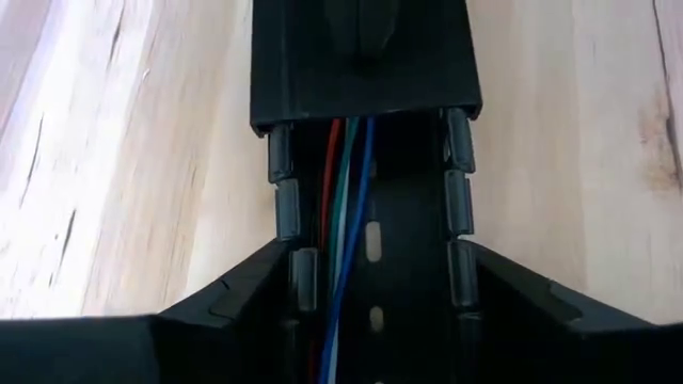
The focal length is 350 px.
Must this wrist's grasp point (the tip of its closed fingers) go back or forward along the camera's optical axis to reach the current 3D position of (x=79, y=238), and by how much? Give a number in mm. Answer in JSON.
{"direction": "forward", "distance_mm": 26}

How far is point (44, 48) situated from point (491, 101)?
0.20 m

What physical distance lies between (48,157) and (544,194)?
0.20 meters

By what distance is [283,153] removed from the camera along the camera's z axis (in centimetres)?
9.1

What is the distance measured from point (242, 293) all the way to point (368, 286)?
3.9 centimetres

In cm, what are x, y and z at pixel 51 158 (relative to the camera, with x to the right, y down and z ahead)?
(-12.6, -1.6, 14.6)

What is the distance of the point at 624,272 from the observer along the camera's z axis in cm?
9.9

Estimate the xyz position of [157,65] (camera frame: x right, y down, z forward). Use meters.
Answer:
(-0.081, -0.056, 0.148)

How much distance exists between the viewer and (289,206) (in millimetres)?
89

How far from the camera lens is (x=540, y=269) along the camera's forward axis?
0.339 feet

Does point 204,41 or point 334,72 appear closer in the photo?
point 334,72

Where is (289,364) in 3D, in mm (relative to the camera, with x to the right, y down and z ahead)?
(-13, 39, 79)

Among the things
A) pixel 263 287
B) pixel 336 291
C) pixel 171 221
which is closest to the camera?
pixel 263 287

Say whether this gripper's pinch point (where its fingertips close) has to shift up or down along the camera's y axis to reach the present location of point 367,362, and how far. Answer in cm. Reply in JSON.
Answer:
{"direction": "down", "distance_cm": 2.6}

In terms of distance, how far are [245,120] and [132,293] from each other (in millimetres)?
77

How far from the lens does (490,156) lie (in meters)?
0.11

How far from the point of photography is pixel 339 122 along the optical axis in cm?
9.8

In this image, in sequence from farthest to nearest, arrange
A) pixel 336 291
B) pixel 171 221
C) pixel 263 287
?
pixel 171 221, pixel 336 291, pixel 263 287

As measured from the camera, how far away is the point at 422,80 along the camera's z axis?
9.1cm

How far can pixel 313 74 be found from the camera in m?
0.09

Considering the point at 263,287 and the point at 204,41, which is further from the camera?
the point at 204,41

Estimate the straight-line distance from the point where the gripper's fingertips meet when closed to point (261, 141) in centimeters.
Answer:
6.0

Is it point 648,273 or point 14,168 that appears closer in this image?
point 648,273

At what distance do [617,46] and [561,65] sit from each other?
1.9 cm

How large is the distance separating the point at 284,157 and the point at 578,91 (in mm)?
100

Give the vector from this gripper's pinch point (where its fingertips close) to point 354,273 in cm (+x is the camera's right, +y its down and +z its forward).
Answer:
(-0.7, 0.3, -1.3)

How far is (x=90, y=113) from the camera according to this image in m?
0.15
